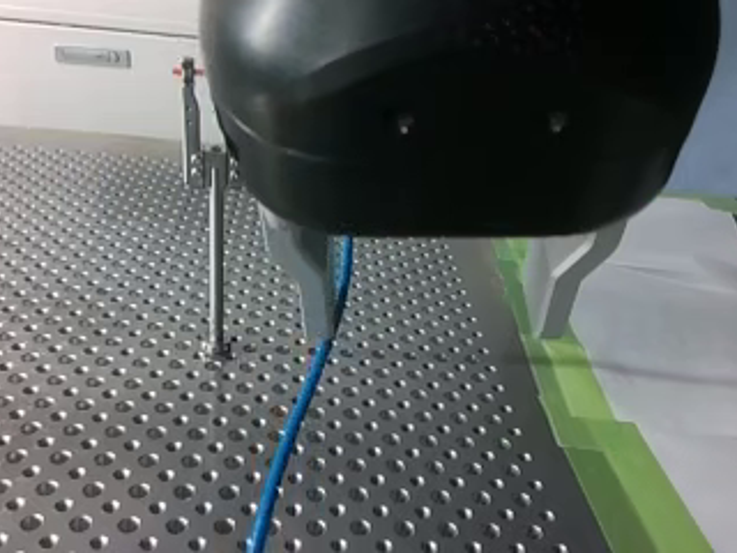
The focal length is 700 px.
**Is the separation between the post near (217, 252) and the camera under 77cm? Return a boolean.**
true

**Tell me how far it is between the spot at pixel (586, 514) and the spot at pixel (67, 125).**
111.2cm

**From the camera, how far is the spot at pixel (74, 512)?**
30.4cm

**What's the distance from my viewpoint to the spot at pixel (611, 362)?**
46.4cm

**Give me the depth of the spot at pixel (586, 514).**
33.2cm

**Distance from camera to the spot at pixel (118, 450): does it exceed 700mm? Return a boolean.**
false

